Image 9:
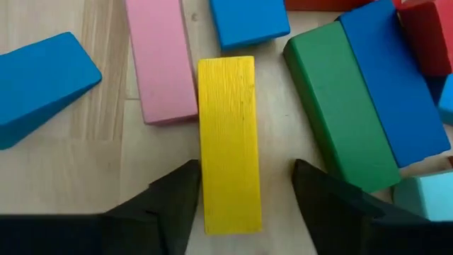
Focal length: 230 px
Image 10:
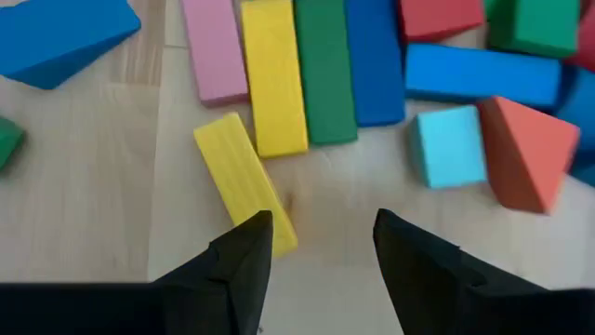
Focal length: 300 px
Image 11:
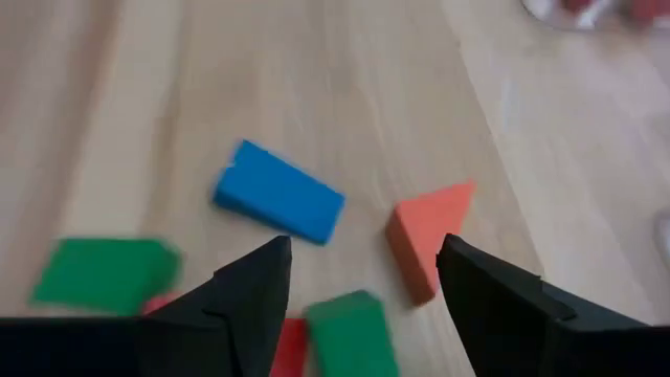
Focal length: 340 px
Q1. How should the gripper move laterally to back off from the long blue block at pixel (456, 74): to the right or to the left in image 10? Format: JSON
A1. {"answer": "left"}

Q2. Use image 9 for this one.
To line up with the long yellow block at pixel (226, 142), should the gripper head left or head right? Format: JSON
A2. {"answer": "left"}

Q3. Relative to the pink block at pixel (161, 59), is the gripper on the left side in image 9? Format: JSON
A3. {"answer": false}

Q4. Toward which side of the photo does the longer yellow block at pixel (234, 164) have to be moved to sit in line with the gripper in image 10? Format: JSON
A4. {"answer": "right"}

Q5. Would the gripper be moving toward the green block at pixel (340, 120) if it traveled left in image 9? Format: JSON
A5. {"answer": false}

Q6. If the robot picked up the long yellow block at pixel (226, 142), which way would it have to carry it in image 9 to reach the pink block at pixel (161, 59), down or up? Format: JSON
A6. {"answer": "up"}

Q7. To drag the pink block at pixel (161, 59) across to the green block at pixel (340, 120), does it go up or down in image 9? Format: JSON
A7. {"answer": "down"}

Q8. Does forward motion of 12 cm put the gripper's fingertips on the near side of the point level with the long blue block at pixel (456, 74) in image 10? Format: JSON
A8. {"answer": false}

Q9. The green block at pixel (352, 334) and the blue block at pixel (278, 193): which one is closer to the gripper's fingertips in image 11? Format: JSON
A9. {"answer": "green block"}

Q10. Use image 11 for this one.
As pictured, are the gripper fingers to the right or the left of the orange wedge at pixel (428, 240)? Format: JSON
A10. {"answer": "left"}

